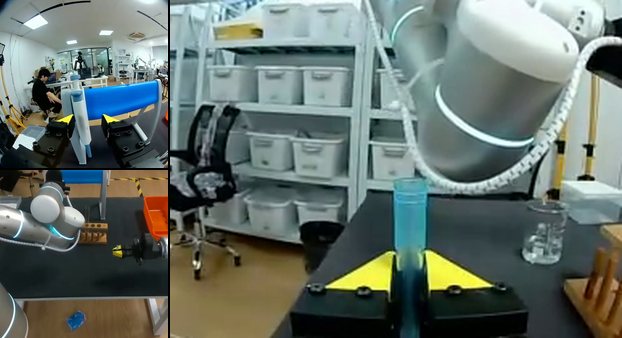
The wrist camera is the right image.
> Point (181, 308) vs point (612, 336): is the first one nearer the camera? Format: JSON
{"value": false}
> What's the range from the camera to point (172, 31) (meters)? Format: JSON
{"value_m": 1.95}
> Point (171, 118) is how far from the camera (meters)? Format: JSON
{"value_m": 2.48}
